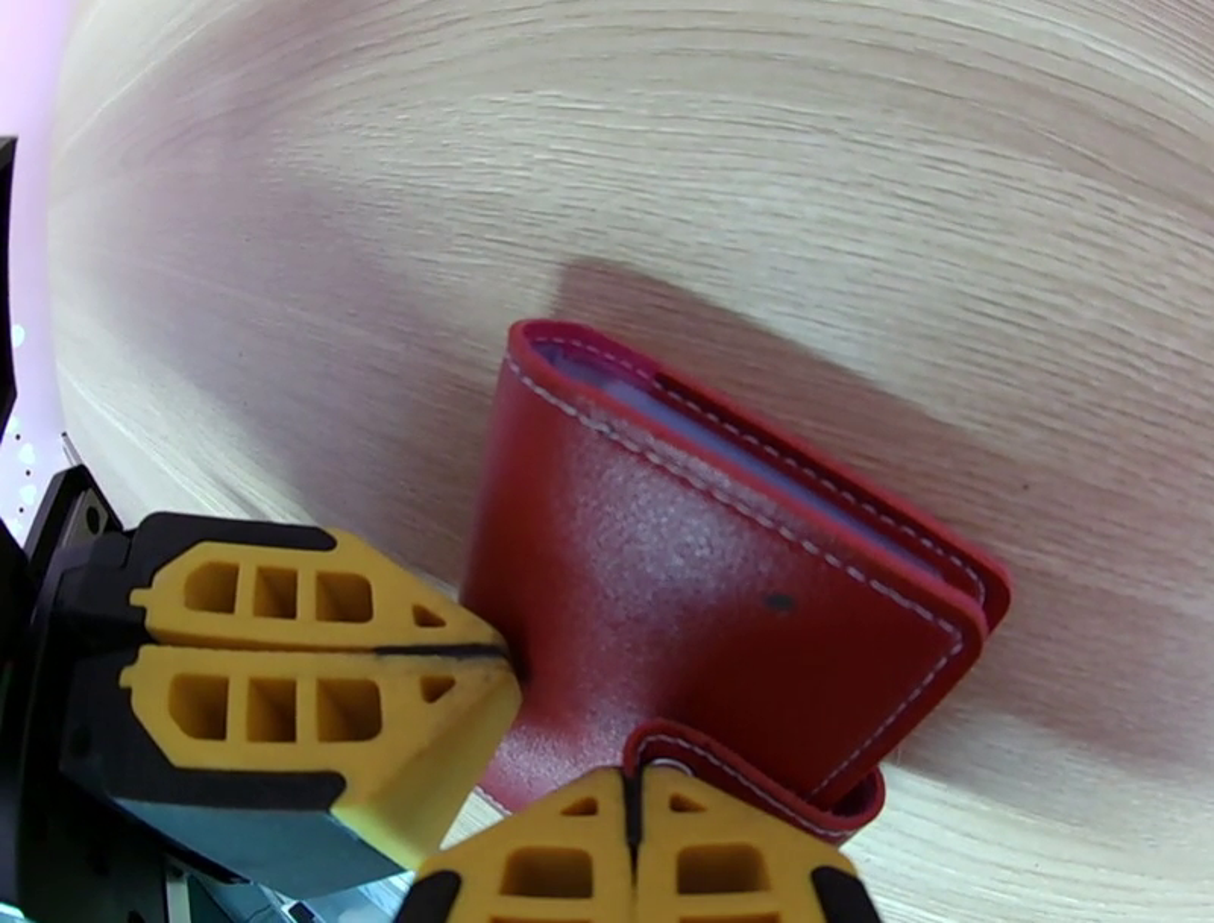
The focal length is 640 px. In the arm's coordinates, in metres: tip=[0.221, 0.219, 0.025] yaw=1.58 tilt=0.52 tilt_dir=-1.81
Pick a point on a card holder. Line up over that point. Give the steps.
Card holder: at (689, 579)
Spot straight below the gripper: (705, 714)
Error right in the image ≈ 0.003 m
Error up in the image ≈ 0.038 m
Image right, in the arm's axes = (cos(yaw), sin(yaw)) = (cos(1.58), sin(1.58)) = (-0.009, 1.000)
Image up, in the arm's axes = (-sin(yaw), cos(yaw)) = (-1.000, -0.009)
Move = error right · image right + error up · image up = 0.003 · (-0.009, 1.000) + 0.038 · (-1.000, -0.009) = (-0.038, 0.003) m
Target = tip + move = (0.221, 0.219) + (-0.038, 0.003) = (0.183, 0.222) m
Distance to move = √((-0.038)² + 0.003²) = 0.038 m
Lined up before the move (within 0.02 m)? 0.038 ≥ 0.02, so no
